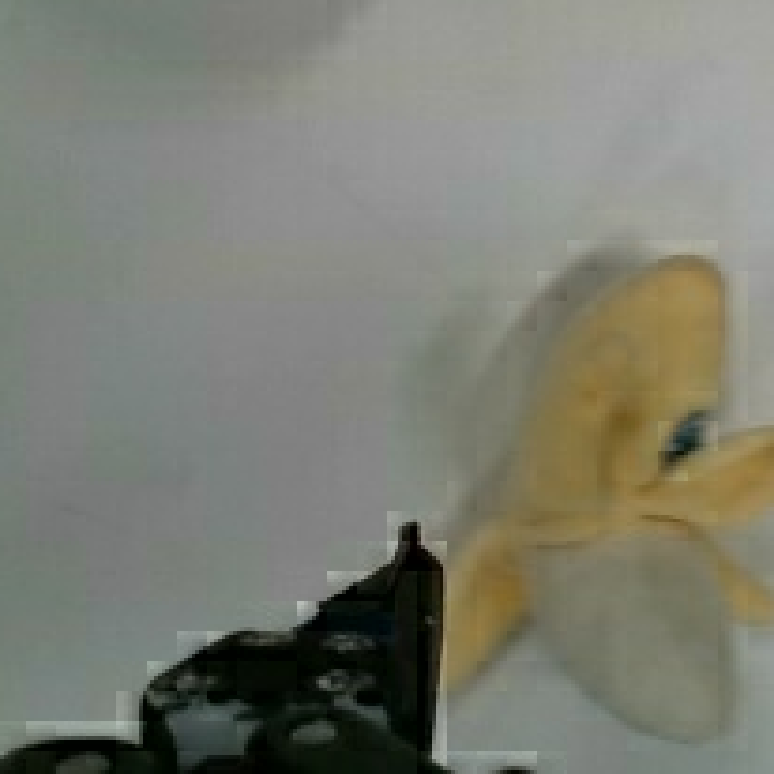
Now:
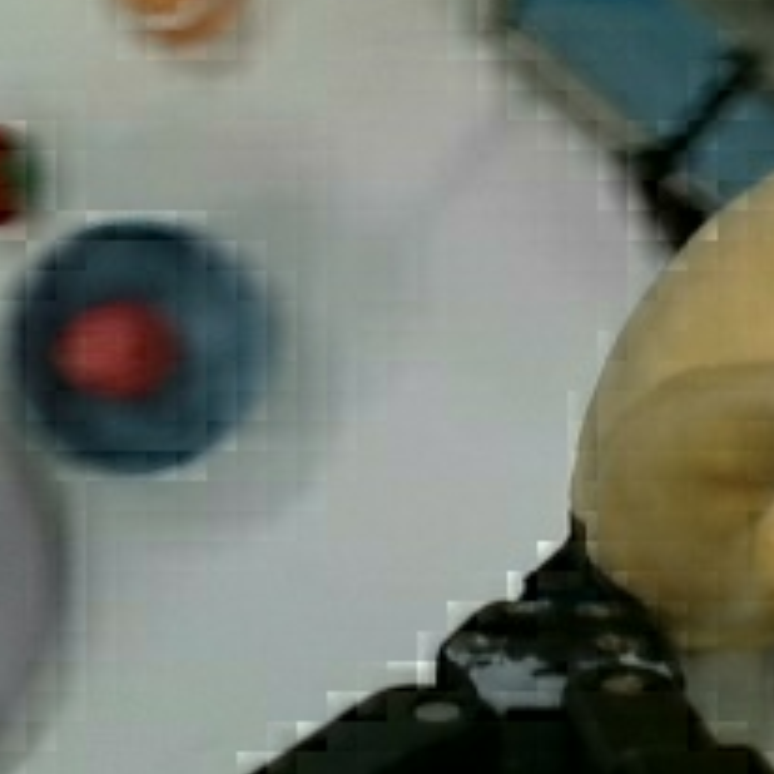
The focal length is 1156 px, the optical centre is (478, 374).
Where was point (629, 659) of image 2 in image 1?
on the gripper
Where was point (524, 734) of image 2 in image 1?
on the gripper
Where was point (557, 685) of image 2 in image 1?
on the gripper
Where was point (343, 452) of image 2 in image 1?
out of view
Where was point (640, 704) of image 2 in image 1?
on the gripper
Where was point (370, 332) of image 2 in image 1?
out of view
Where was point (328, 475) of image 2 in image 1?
out of view
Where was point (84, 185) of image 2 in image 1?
out of view
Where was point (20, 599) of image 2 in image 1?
out of view
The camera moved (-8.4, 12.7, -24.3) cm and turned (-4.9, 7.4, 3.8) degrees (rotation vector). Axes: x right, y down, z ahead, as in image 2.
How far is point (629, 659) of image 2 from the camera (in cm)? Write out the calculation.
Match in image 1: it moves with the camera, so can't triangulate
Estimated depth ≈ 11.9 cm
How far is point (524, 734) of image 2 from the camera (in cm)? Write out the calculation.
Match in image 1: it moves with the camera, so can't triangulate
Estimated depth ≈ 10.9 cm
